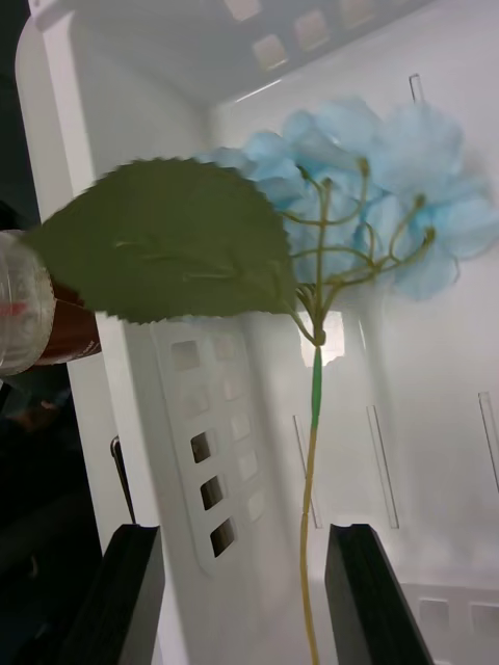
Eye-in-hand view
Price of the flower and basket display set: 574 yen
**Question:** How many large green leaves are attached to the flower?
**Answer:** There is one large green leaf.

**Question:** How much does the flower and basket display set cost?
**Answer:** 574 yen

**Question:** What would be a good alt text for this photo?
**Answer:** An artificial light blue flower with a green leaf lies in a white plastic basket, with dark gripper fingers below.

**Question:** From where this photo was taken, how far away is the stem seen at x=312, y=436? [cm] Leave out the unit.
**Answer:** 25.4

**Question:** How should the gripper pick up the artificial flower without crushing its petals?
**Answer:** Grip it gently by the stem.

